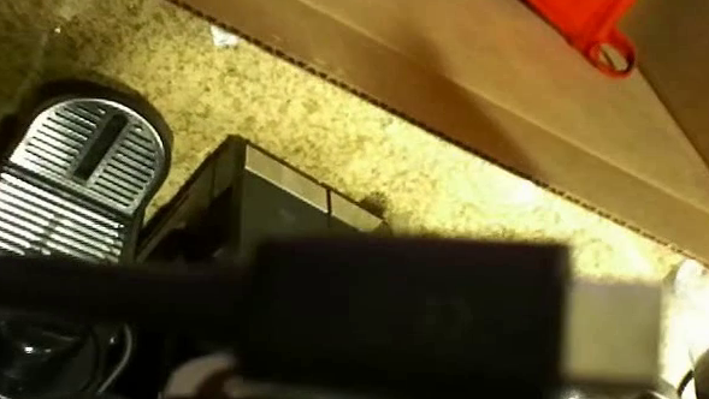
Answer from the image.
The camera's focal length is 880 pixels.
How far into the scene is the surface at column 60, row 185, counting from the camera? Round it. -> 0.59 metres
What's the camera's distance to the surface at column 507, row 198? Round it. -> 0.71 metres
Tell me which of the surface at column 382, row 215 and the surface at column 114, row 70 is more distant from the lens. -> the surface at column 382, row 215
Please give distance of the surface at column 60, row 185 from the surface at column 94, row 119. Round it. -> 0.05 metres
Work out how far the surface at column 259, row 194 is from the camera's viewpoint. Round it. -> 0.60 metres
Find the distance between the surface at column 94, row 119 and the camera. Round it. -> 0.57 metres
